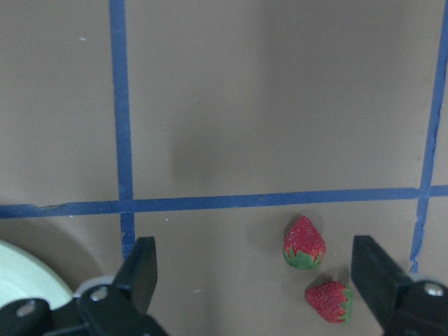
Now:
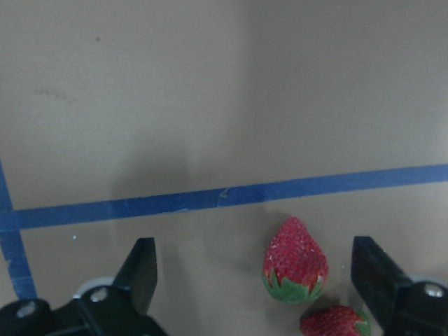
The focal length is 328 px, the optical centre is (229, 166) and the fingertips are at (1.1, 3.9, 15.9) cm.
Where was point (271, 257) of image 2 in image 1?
[290, 238]
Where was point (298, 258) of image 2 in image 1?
[307, 239]
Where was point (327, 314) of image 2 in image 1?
[324, 285]
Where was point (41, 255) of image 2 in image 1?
[144, 231]
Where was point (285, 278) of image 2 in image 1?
[299, 251]
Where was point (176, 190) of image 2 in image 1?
[231, 193]
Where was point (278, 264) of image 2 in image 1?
[294, 243]
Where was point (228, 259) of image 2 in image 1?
[260, 241]
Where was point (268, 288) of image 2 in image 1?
[287, 259]
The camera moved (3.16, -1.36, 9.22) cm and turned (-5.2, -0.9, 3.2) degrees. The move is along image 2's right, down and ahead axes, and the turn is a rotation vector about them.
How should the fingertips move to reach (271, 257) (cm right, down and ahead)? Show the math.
Same point in image 1: (290, 238)
Lens distortion: small
Corrected for the turn = (290, 238) rotated by (5.2, 0.9, -3.2) degrees = (297, 204)
Parallax in y = 204 − 257 = -53 px
Pixels from centre = 204 − 166 = 38 px
Depth = (focal length × move down − pixels from centre × move ahead) / parallax = (328 × (-1.36) − 38 × 9.22) / (-53) = (-446.08 − 350.36) / (-53) = -796.44 / (-53) = 15.0 cm
Right of the camera = (x − centre x) × depth / focal length = (271 − 229) × 15.0 / 328 = 1.9 cm
Down from the camera = (y − centre y) × depth / focal length = (257 − 166) × 15.0 / 328 = 4.2 cm
Offset = (right, down, depth) − fingertips = (1.9, 4.2, 15.0) − (1.1, 3.9, 15.9) = (0.8, 0.3, -0.9) cm
Between the fingers? yes
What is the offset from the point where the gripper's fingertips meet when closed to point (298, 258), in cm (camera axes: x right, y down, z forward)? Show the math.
Same point in image 1: (307, 239)
Lens distortion: small
Corrected for the turn = (307, 239) rotated by (5.2, 0.9, -3.2) degrees = (314, 204)
Parallax in y = 204 − 258 = -54 px
Pixels from centre = 204 − 166 = 38 px
Depth = (focal length × move down − pixels from centre × move ahead) / parallax = (328 × (-1.36) − 38 × 9.22) / (-54) = (-446.08 − 350.36) / (-54) = -796.44 / (-54) = 14.7 cm
Right of the camera = (x − centre x) × depth / focal length = (298 − 229) × 14.7 / 328 = 3.1 cm
Down from the camera = (y − centre y) × depth / focal length = (258 − 166) × 14.7 / 328 = 4.1 cm
Offset = (right, down, depth) − fingertips = (3.1, 4.1, 14.7) − (1.1, 3.9, 15.9) = (2.0, 0.2, -1.2) cm
Between the fingers? yes
